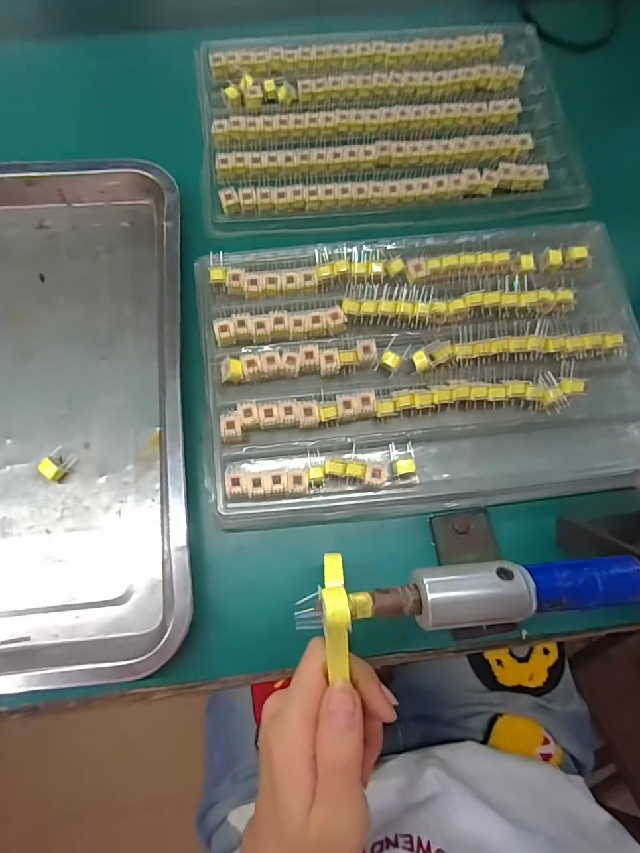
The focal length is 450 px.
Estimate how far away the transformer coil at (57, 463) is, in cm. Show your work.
Opposite edges: (45, 479), (71, 453)
Actual size: about 2.6 cm
Size in pixels = sqrt((71 - 45)^2 + (479 - 453)^2) = 37 px
Distance = focal length * actual size / size in pixels = 450 * 2.6 / 37 = 31.6 cm
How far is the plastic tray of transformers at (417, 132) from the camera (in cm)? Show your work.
Opposite edges: (204, 144), (566, 122)
Actual size: about 32.7 cm
Size in pixels = sqrt((566 - 204)^2 + (144 - 122)^2) = 363 px
Distance = focal length * actual size / size in pixels = 450 * 32.7 / 363 = 40.5 cm
